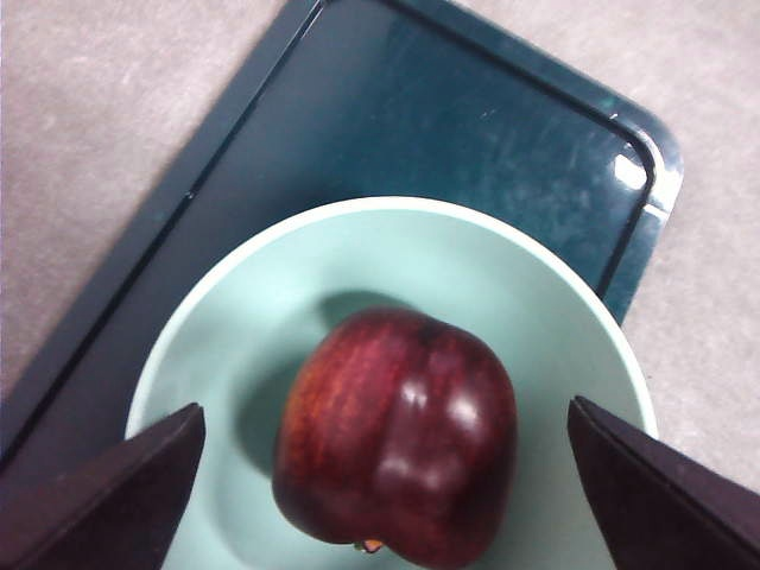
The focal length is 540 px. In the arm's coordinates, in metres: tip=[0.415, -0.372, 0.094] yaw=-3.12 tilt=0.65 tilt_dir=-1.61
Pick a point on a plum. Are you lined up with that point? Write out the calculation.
Plum: at (398, 439)
Where the gripper would land, going straight down: (391, 417)
Offset right in the picture ~ 0.002 m
Offset up in the picture ~ -0.005 m
Picture right, in the arm's axes = (cos(yaw), sin(yaw)) = (cos(-3.12), sin(-3.12)) = (-1.000, -0.022)
Picture up, in the arm's axes = (-sin(yaw), cos(yaw)) = (0.022, -1.000)
Move = offset right * picture right + offset up * picture up = 0.002 * (-1.000, -0.022) + (-0.005) * (0.022, -1.000) = (-0.002, 0.005) m
New position = tip + move = (0.415, -0.372) + (-0.002, 0.005) = (0.413, -0.367) m
Length of the move = sqrt((-0.002)**2 + 0.005**2) = 0.005 m
Lined up (within 0.02 m)? 0.005 < 0.02, so yes
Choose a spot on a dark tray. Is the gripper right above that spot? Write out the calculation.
Dark tray: at (416, 108)
Where the gripper would land, going straight down: (391, 417)
Offset right in the picture ~ 0.013 m
Offset up in the picture ~ 0.118 m
Picture right, in the arm's axes = (cos(yaw), sin(yaw)) = (cos(-3.12), sin(-3.12)) = (-1.000, -0.022)
Picture up, in the arm's axes = (-sin(yaw), cos(yaw)) = (0.022, -1.000)
Move = offset right * picture right + offset up * picture up = 0.013 * (-1.000, -0.022) + 0.118 * (0.022, -1.000) = (-0.010, -0.118) m
New position = tip + move = (0.415, -0.372) + (-0.010, -0.118) = (0.405, -0.490) m
Length of the move = sqrt((-0.010)**2 + (-0.118)**2) = 0.118 m
Lined up (within 0.02 m)? 0.118 >= 0.02, so no
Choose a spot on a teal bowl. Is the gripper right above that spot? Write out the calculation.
Teal bowl: at (356, 255)
Where the gripper would land, going straight down: (391, 417)
Offset right in the picture ~ -0.009 m
Offset up in the picture ~ 0.048 m
Picture right, in the arm's axes = (cos(yaw), sin(yaw)) = (cos(-3.12), sin(-3.12)) = (-1.000, -0.022)
Picture up, in the arm's axes = (-sin(yaw), cos(yaw)) = (0.022, -1.000)
Move = offset right * picture right + offset up * picture up = -0.009 * (-1.000, -0.022) + 0.048 * (0.022, -1.000) = (0.010, -0.048) m
New position = tip + move = (0.415, -0.372) + (0.010, -0.048) = (0.425, -0.420) m
Length of the move = sqrt(0.010**2 + (-0.048)**2) = 0.049 m
Lined up (within 0.02 m)? 0.049 >= 0.02, so no
